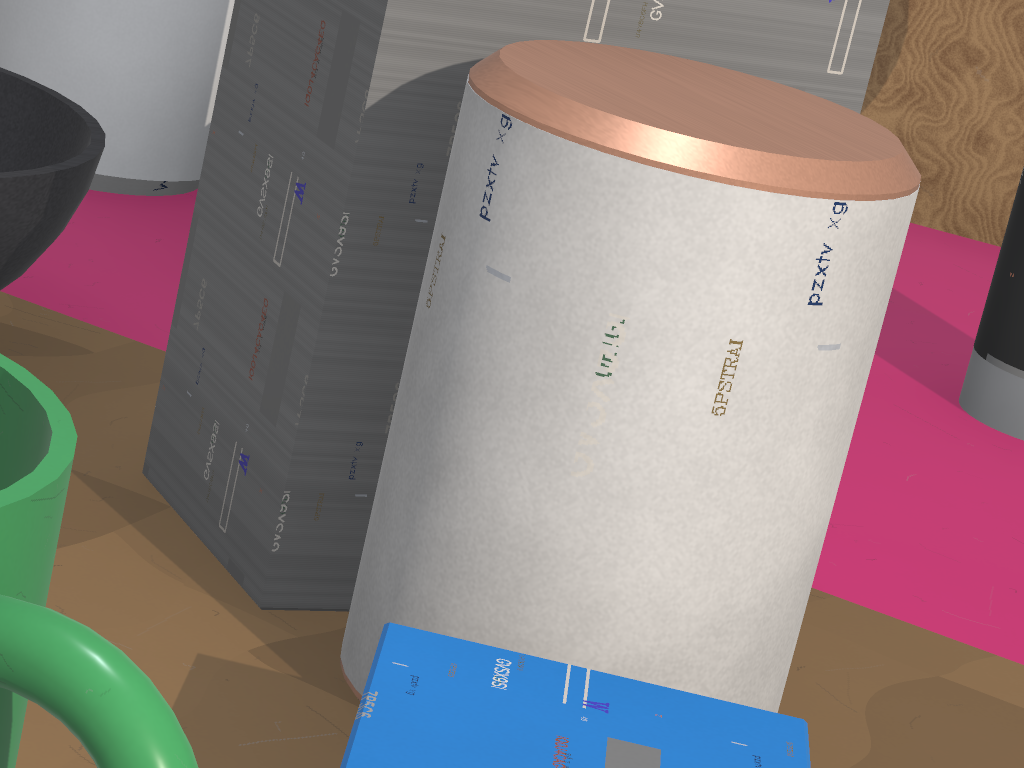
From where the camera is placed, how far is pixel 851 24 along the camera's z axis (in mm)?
526

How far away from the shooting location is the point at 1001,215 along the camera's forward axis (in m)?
0.943

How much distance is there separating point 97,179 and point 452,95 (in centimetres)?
28.0

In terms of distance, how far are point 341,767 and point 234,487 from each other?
140 millimetres

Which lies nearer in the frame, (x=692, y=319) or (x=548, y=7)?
(x=692, y=319)

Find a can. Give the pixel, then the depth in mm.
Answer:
(633, 368), 441 mm

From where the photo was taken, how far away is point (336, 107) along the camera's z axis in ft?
1.636

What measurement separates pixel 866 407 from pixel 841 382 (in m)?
0.274

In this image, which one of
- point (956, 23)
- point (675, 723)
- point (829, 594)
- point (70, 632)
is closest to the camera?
point (70, 632)

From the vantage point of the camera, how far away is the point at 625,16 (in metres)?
0.504

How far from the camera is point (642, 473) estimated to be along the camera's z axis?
1.463ft

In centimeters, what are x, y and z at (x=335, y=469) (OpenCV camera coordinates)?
(-3.1, 1.5, 51.2)

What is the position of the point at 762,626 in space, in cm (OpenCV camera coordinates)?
(4.0, 3.9, 46.5)

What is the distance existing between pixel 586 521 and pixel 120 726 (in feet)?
0.486

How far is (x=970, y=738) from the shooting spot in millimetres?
533

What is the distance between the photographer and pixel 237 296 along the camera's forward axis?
0.531 m

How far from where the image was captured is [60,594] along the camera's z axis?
50.3cm

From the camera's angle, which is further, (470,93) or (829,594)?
(829,594)
